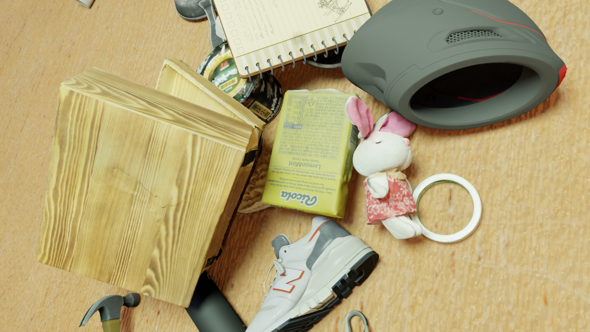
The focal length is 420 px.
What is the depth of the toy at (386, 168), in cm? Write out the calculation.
Edge pixels: (350, 96), (418, 235)
Actual size ~ 21.1 cm
Size in the image = sqrt((418 - 350)**2 + (235 - 96)**2) = 155 px
Distance = focal length * actual size / size in the image = 420 * 21.1 / 155 = 57.2 cm
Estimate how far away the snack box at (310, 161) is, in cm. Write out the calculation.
Edge pixels: (327, 89), (303, 211)
Actual size ~ 18.3 cm
Size in the image = sqrt((327 - 303)**2 + (211 - 89)**2) = 124 px
Distance = focal length * actual size / size in the image = 420 * 18.3 / 124 = 62.0 cm
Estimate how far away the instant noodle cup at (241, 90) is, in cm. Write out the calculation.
Edge pixels: (207, 55), (280, 109)
Actual size ~ 15.8 cm
Size in the image = sqrt((280 - 207)**2 + (109 - 55)**2) = 91 px
Distance = focal length * actual size / size in the image = 420 * 15.8 / 91 = 72.9 cm
